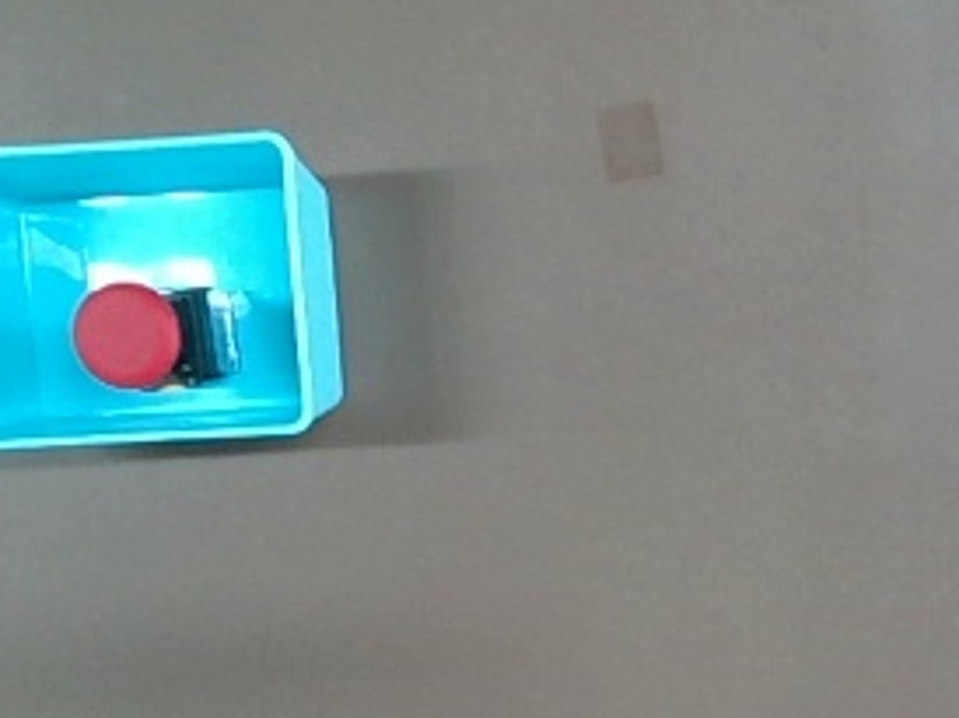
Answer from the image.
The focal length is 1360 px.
Q: need width of the red button
(Unit: cm)
A: 3.8 centimeters
